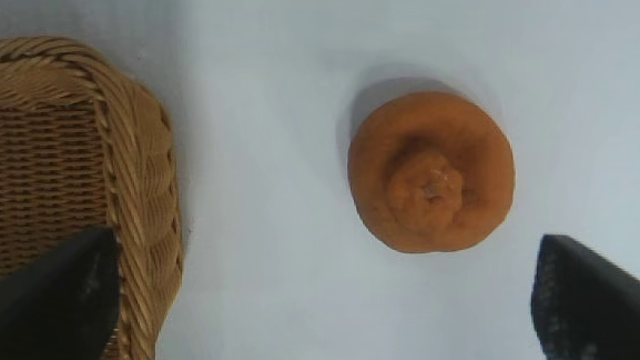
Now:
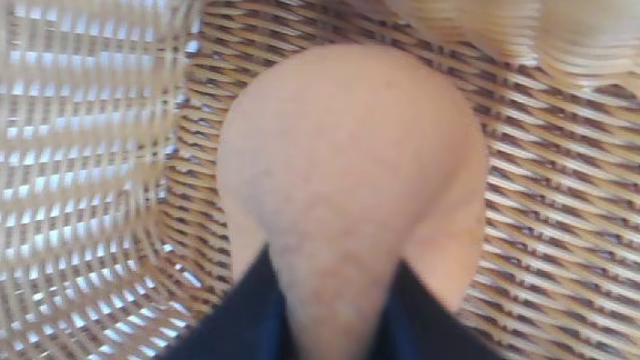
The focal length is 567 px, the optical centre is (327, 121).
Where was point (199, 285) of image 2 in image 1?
out of view
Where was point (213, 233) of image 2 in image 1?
out of view
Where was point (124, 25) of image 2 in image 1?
out of view
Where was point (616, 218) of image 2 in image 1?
[75, 159]
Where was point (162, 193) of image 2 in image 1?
out of view
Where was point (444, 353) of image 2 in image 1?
on the gripper
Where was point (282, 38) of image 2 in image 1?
out of view
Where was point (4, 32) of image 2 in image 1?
out of view
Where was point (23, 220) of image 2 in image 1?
out of view
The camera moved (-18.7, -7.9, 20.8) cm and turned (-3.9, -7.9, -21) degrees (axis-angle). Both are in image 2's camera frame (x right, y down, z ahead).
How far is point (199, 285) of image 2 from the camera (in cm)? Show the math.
In image 1: out of view, so can't triangulate
Estimated depth ≈ 22.6 cm
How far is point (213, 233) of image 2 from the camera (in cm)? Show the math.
In image 1: out of view, so can't triangulate
Estimated depth ≈ 22.2 cm
